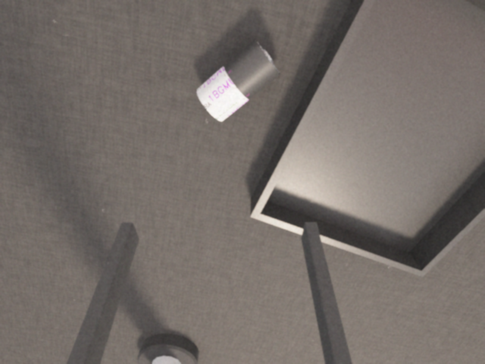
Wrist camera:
Operator: Camera distance of the battery at [237, 81]?
[A] 36 centimetres
[B] 22 centimetres
Robot: B
Operator: Camera distance of the point at [235, 264]?
[A] 36 centimetres
[B] 65 centimetres
[C] 20 centimetres
Robot: A
Operator: Say the depth of the tray at [388, 135].
[A] 27 centimetres
[B] 50 centimetres
[C] 90 centimetres
Robot: A
Operator: How far is the point at [364, 347] from the battery at [237, 81]?
[A] 178 centimetres
[B] 21 centimetres
[C] 43 centimetres
[D] 88 centimetres
Robot: C
Operator: Who is nearer to the camera, the point at [390, 205] or the point at [374, 76]?
[A] the point at [390, 205]
[B] the point at [374, 76]
Robot: B
